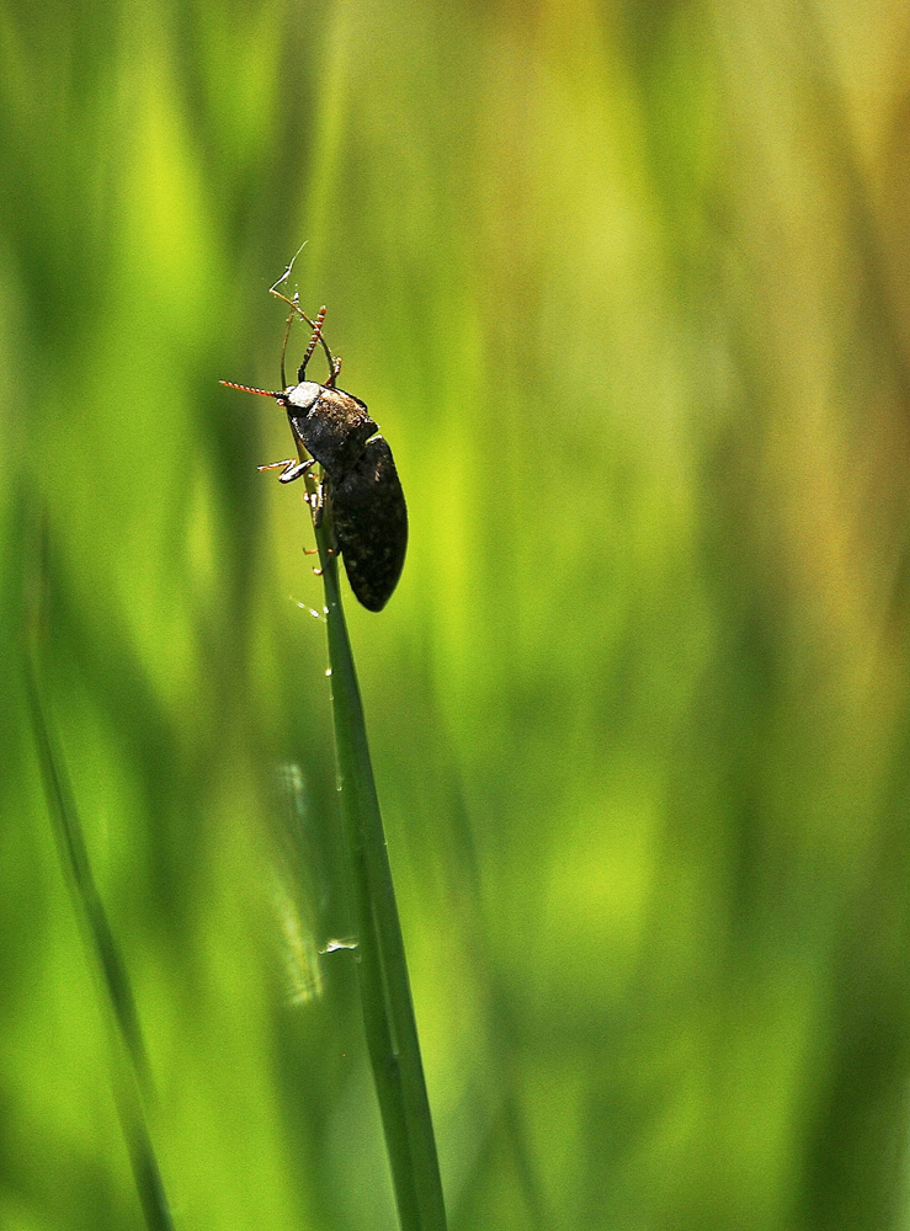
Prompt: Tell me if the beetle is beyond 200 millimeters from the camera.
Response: No.

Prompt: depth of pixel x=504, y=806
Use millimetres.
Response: 84

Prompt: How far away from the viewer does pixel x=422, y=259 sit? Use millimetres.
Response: 96

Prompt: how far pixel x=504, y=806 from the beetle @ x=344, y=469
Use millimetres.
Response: 24

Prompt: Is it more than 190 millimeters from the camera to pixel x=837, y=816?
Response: No.

